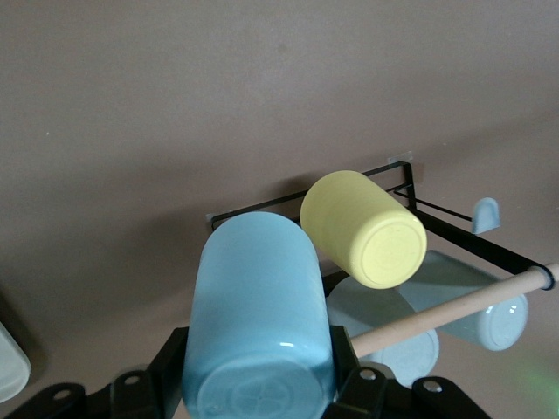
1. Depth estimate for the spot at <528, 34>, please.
388 millimetres.
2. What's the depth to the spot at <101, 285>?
349 millimetres.
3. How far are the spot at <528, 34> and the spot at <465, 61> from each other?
85 millimetres.
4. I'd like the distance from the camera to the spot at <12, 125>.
293 millimetres.
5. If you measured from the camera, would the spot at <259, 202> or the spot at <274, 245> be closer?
The spot at <274, 245>.
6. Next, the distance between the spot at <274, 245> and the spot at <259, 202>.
203 millimetres.
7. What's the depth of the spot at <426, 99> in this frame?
380 millimetres.
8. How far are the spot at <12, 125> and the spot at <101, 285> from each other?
169 millimetres.
